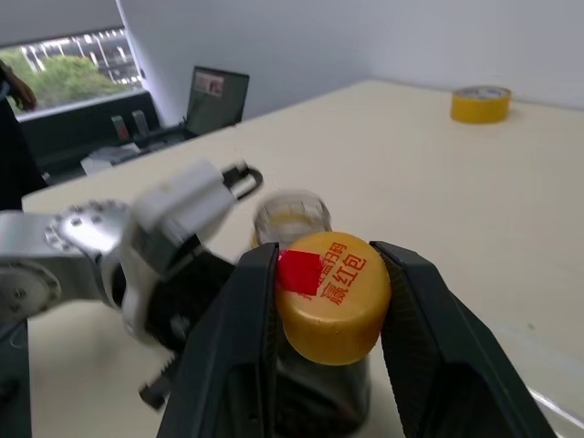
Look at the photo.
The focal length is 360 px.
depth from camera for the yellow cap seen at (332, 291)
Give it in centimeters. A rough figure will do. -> 8
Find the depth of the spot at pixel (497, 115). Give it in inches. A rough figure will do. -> 22
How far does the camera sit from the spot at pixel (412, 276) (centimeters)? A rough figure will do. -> 8
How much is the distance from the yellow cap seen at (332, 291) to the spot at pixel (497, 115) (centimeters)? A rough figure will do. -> 59
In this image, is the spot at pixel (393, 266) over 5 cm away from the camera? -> yes
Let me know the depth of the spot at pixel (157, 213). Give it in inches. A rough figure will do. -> 5
